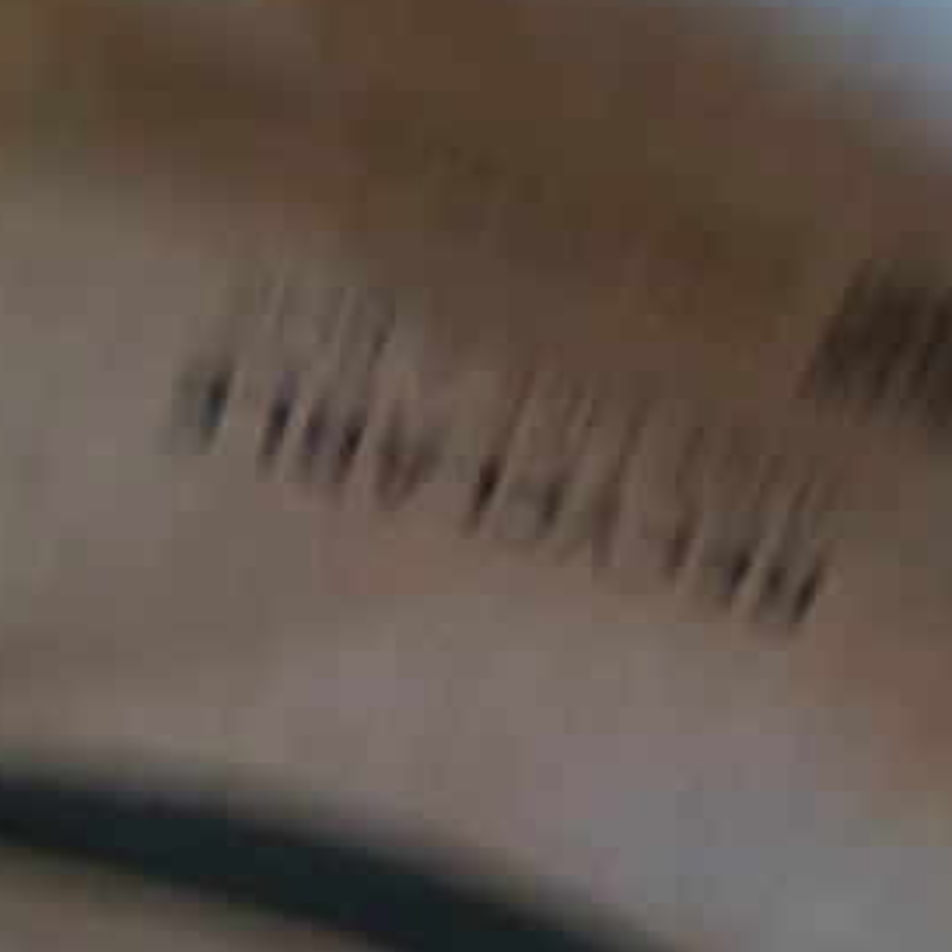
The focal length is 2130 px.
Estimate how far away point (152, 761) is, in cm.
32.8
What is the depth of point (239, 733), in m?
0.327
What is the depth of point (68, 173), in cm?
30.5
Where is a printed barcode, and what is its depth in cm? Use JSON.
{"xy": [915, 351], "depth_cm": 31.1}
